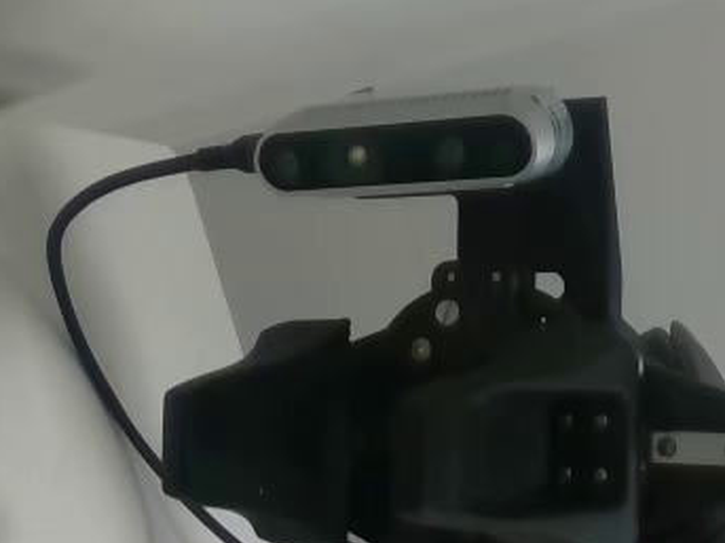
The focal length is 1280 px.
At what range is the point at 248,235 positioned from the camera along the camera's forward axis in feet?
2.68

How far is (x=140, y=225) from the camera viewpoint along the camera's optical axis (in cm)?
62.7

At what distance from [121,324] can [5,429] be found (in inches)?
5.44

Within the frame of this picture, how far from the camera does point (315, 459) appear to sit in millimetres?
279

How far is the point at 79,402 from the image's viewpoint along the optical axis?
48.9cm

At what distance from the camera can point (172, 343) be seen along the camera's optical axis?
617 mm

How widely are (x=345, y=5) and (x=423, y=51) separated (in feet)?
0.45

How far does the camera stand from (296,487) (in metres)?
0.28

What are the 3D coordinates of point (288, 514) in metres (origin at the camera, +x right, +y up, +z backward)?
(-0.016, -0.053, -0.278)

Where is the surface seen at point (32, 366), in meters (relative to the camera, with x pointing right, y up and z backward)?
(-0.115, -0.033, -0.456)

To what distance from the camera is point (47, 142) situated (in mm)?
540

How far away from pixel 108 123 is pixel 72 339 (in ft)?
0.59

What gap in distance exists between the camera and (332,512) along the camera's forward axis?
0.911ft

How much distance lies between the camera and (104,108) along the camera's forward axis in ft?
2.04

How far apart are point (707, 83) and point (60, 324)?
0.47 meters

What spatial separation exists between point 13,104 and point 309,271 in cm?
28.3

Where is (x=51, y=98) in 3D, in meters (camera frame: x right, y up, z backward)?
(-0.135, 0.075, -0.574)
